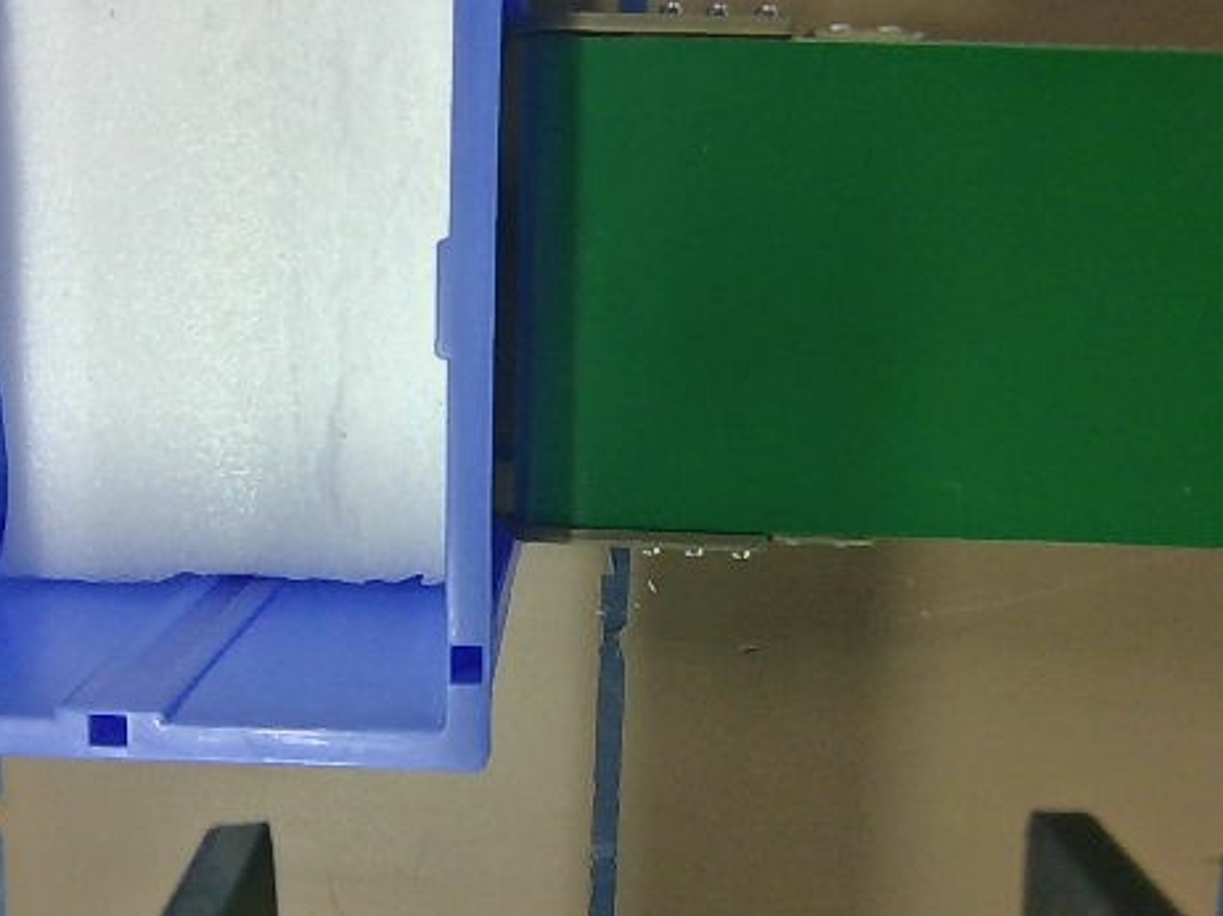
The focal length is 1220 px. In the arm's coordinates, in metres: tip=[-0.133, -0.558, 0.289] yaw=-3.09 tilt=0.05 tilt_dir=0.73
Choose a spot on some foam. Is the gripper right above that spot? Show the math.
Foam: at (210, 3)
Going straight down, the gripper lands at: (612, 500)
Error right in the picture ≈ -0.128 m
Error up in the picture ≈ 0.157 m
Picture right, in the arm's axes = (cos(yaw), sin(yaw)) = (cos(-3.09), sin(-3.09)) = (-0.999, -0.052)
Picture up, in the arm's axes = (-sin(yaw), cos(yaw)) = (0.052, -0.999)
Move = error right * picture right + error up * picture up = -0.128 * (-0.999, -0.052) + 0.157 * (0.052, -0.999) = (0.136, -0.150) m
New position = tip + move = (-0.133, -0.558) + (0.136, -0.150) = (0.003, -0.708) m
Distance to move = sqrt(0.136^2 + (-0.150)^2) = 0.202 m
Lined up (within 0.02 m)? 0.202 >= 0.02, so no
